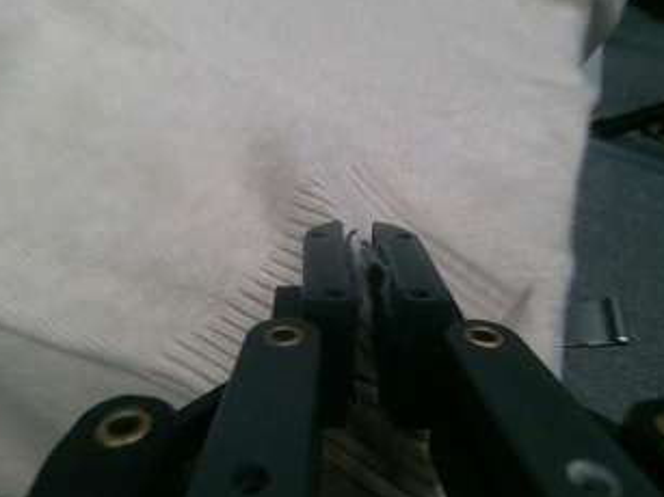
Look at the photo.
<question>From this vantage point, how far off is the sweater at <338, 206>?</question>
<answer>4.9 inches</answer>
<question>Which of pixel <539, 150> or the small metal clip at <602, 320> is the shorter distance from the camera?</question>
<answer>Pixel <539, 150></answer>
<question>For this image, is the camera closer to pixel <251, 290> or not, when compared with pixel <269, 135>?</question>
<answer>Yes</answer>
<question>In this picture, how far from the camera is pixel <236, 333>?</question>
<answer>3.9 inches</answer>
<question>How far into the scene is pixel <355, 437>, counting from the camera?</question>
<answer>3.5 inches</answer>
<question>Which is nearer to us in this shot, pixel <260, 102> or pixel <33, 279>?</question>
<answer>Pixel <33, 279></answer>
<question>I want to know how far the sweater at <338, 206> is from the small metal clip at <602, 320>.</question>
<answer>5.1 inches</answer>
